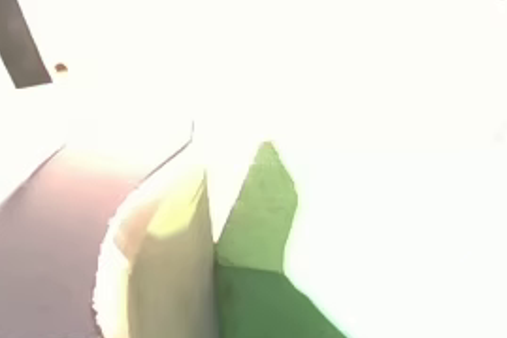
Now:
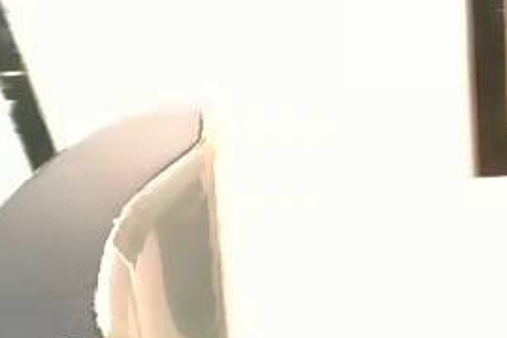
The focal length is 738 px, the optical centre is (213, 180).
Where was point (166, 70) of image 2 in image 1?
out of view
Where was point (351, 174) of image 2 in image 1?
[359, 13]
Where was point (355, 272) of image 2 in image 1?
[369, 140]
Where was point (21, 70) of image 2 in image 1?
out of view
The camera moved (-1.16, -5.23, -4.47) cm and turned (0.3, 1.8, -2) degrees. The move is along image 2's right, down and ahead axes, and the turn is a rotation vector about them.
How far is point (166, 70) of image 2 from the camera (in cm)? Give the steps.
Match in image 1: out of view, so can't triangulate
Depth by eye ≈ 29.5 cm
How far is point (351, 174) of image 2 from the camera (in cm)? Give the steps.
Match in image 1: (359, 13)
Lens distortion: small
With the camera's turn undone = (359, 13) rotated by (-0.3, -1.8, 2) degrees = (341, 23)
Disparity in y = 23 − 174 = -151 px
Pixels from centre = 23 − 180 = -157 px
Depth = (focal length × move down − pixels from centre × move ahead) ÷ disparity = (738 × (-5.23) − (-157) × (-4.47)) ÷ (-151) = (-3859.74 − 701.79) ÷ (-151) = -4561.53 ÷ (-151) = 30.2 cm
